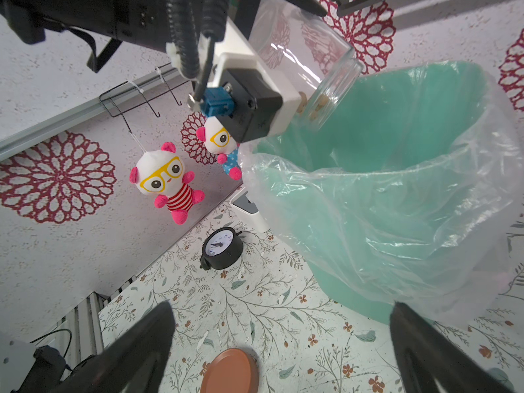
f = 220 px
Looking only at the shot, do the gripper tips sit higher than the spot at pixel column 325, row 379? yes
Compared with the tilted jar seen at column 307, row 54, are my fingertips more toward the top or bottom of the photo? bottom
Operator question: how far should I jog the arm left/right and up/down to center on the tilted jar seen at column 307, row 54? right by 0.7 inches and up by 3.9 inches
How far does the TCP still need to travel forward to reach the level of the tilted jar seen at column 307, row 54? roughly 6.0 inches
